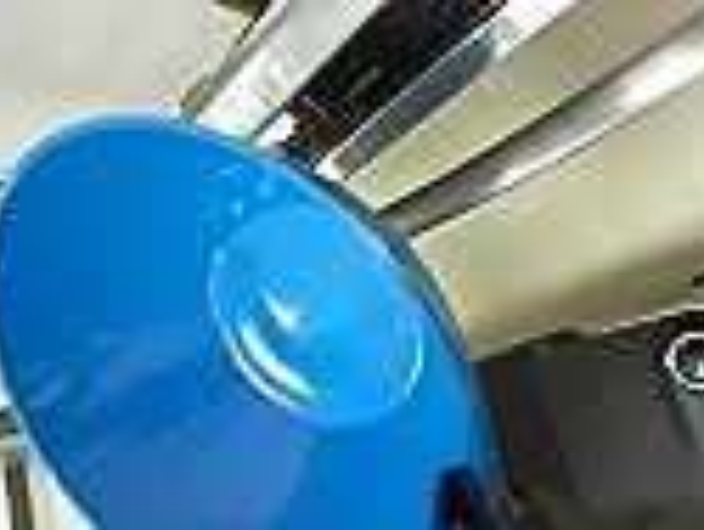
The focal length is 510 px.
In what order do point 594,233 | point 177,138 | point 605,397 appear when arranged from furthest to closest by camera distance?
point 594,233
point 605,397
point 177,138

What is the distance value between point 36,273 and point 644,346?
523 mm

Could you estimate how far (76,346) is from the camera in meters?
0.205

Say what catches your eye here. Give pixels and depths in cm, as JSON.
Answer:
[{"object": "blue bowl", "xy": [228, 329], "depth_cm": 22.5}]

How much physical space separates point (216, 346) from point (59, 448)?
0.065 meters

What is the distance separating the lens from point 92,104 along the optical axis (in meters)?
0.754

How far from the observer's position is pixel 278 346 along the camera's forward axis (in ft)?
0.720

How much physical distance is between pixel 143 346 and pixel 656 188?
30.38 inches

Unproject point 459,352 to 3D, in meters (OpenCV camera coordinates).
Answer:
(0.026, 0.021, 0.121)

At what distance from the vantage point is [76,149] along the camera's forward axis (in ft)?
0.543

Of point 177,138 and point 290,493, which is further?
point 290,493

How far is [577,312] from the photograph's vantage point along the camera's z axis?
0.820 m

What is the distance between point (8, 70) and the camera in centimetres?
66.8

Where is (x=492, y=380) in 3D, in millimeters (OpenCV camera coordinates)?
(193, 158, 682)

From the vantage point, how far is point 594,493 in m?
0.527

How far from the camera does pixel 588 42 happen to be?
795mm

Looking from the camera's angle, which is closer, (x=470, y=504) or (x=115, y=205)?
(x=470, y=504)

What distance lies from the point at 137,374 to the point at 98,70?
620mm
